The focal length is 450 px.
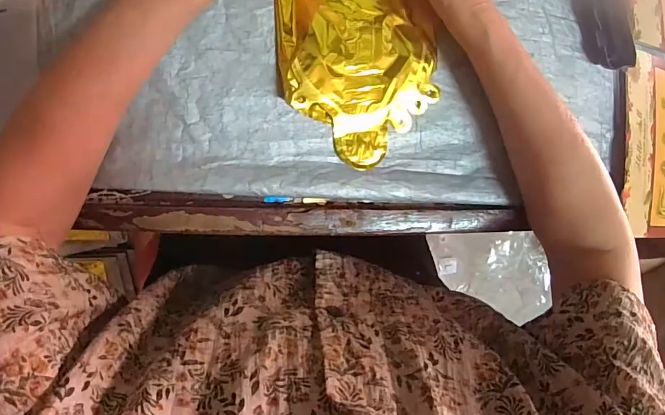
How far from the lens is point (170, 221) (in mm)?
310

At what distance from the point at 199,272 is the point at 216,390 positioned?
18.0 cm

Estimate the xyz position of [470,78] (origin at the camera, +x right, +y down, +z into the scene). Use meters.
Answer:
(0.119, -0.105, 0.350)

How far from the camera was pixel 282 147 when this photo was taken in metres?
0.33

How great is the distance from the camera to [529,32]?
35.3 cm

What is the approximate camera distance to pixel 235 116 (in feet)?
1.04

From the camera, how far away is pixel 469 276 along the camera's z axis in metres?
1.25

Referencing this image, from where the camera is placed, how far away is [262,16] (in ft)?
1.01

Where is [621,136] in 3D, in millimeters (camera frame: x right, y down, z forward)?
(303, -67, 385)

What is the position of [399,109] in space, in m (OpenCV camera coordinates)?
(0.054, -0.076, 0.342)

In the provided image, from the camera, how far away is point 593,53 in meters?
0.36

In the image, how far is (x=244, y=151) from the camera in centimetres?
32.5

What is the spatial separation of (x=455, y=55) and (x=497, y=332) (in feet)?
0.75

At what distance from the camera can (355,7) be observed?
319 mm
